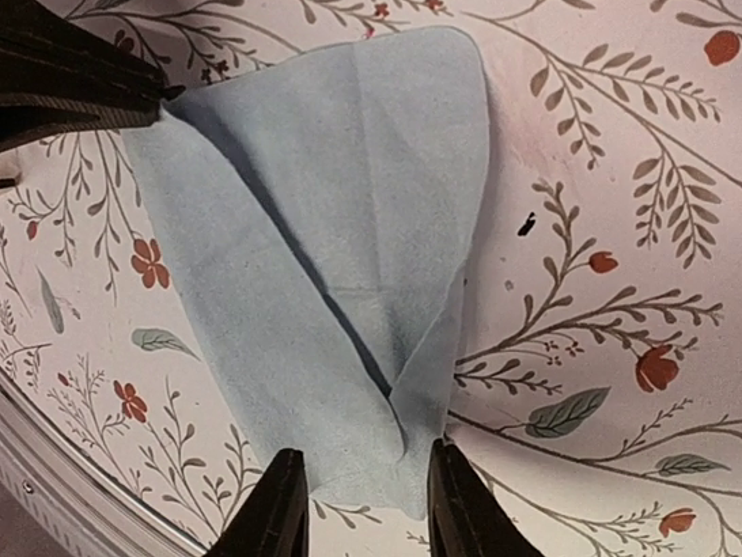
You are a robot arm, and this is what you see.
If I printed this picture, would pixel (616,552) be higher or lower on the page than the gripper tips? Lower.
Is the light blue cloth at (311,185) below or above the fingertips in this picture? Above.
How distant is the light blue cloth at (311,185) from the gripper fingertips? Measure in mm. Around 70 millimetres.
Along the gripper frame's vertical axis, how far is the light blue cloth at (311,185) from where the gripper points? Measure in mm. 47 millimetres up.
